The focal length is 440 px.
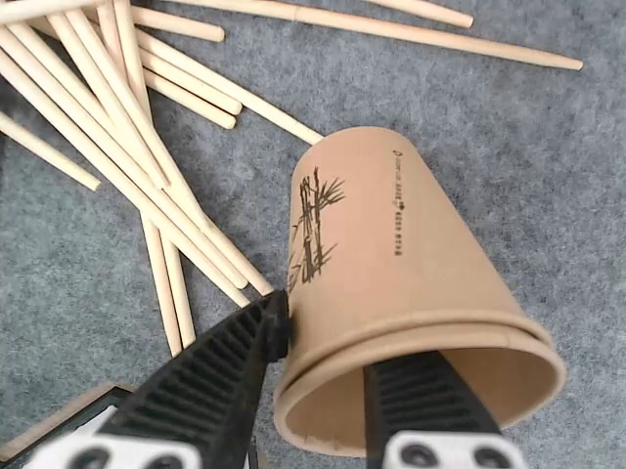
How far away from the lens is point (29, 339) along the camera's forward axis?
0.184 metres

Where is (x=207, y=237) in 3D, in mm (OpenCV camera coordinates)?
(-46, 1, 178)

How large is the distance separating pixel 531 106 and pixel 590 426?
0.173m

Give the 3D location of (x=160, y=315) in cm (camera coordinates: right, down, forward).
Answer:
(-7.0, 3.5, 19.1)

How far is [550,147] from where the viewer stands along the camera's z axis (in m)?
0.205

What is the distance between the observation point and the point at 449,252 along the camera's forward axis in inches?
4.51

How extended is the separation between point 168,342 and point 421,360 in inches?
5.07

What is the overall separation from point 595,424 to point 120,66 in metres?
0.286

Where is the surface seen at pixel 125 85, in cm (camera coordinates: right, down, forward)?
(-7.2, -5.5, 16.2)

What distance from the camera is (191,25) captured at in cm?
16.9

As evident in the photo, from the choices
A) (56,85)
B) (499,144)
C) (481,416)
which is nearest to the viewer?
(481,416)

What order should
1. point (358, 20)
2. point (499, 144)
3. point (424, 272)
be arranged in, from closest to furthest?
1. point (424, 272)
2. point (358, 20)
3. point (499, 144)

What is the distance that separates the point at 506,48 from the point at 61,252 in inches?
8.06

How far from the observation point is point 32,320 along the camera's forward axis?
18.3 centimetres

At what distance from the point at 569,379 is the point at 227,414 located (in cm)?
20.9

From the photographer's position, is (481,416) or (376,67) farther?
(376,67)

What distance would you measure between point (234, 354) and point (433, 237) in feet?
0.195

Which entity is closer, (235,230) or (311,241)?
(311,241)

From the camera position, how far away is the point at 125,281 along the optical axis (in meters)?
0.186

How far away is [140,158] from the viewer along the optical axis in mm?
169

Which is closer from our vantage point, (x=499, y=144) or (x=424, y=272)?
(x=424, y=272)

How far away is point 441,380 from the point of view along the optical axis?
0.302ft

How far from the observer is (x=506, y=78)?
19.6cm
